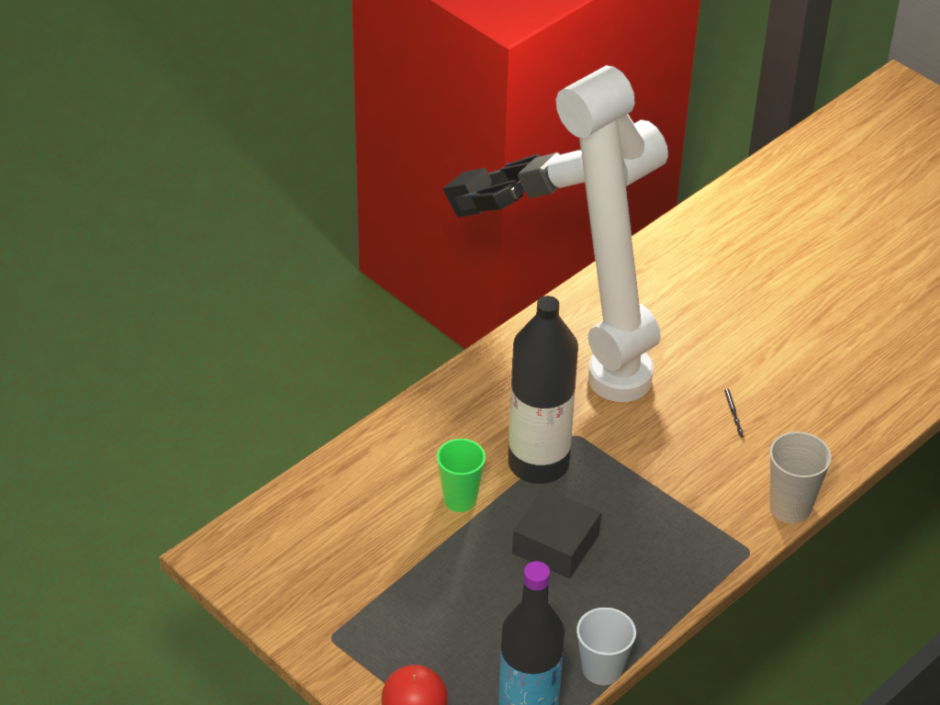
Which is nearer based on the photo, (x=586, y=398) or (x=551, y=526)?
(x=551, y=526)

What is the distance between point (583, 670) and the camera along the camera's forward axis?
2738 millimetres

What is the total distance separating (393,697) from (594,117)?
0.803 meters

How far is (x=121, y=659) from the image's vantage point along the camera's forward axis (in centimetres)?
367.3

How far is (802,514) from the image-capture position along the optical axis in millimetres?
2917

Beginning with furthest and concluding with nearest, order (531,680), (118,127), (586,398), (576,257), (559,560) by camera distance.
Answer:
1. (118,127)
2. (576,257)
3. (586,398)
4. (559,560)
5. (531,680)

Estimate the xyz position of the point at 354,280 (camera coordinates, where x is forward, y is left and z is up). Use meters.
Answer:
(4.358, 0.238, 0.149)

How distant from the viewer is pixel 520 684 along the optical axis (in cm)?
257.8

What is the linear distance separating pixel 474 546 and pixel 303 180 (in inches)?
72.44

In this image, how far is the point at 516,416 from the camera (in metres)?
2.902

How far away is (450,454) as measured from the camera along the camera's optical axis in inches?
114.95

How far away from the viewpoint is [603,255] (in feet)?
9.672

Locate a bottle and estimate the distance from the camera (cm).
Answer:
(531, 645), 252.9 cm

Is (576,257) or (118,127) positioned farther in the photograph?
(118,127)

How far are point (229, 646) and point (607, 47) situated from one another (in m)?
1.270

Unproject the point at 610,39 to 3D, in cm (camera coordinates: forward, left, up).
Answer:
(382.3, -25.5, 56.8)

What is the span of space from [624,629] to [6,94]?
2.575 metres

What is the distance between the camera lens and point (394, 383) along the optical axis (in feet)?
13.626
